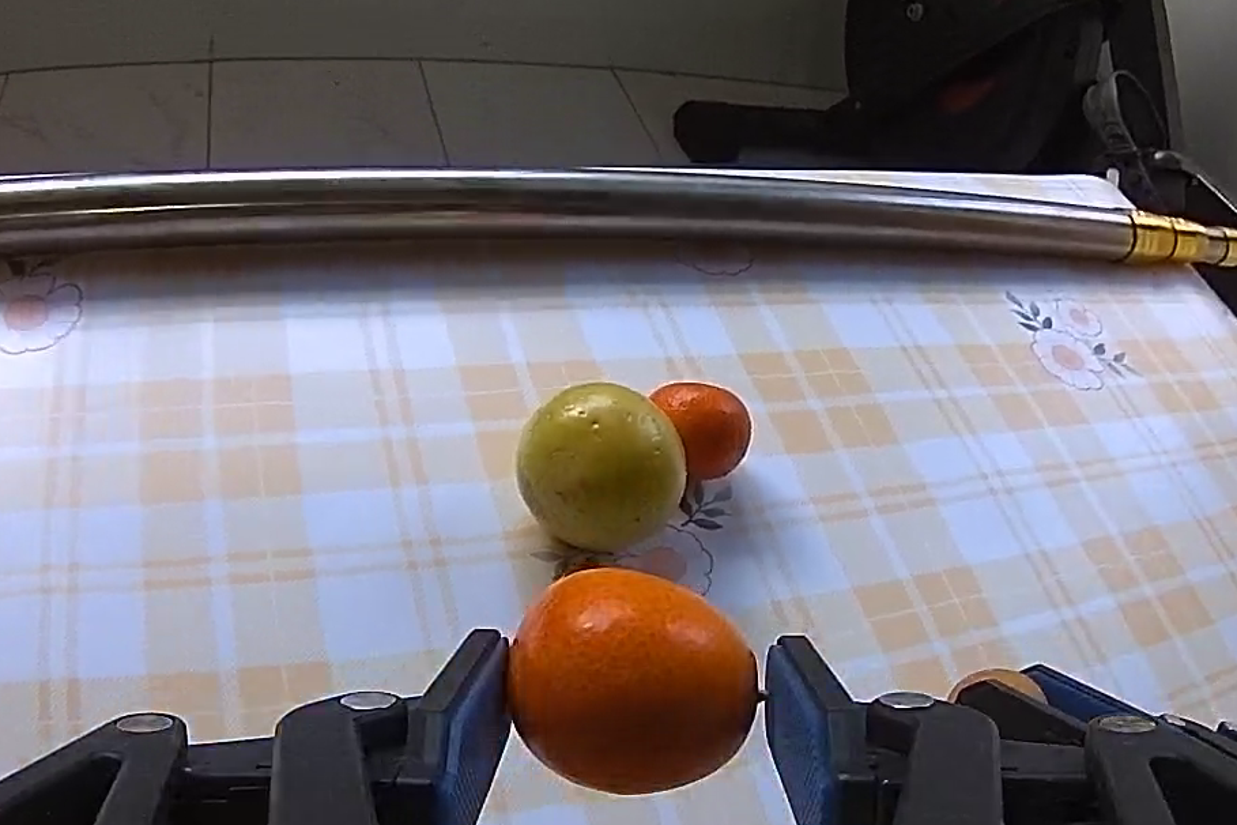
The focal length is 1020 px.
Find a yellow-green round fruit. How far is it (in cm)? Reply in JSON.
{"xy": [602, 474], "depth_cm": 27.4}
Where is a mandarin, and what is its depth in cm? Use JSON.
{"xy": [633, 684], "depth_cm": 12.6}
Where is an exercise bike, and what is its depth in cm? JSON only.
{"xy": [1003, 38], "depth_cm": 108.0}
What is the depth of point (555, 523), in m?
0.281
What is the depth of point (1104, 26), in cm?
99.4
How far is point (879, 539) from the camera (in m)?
0.333
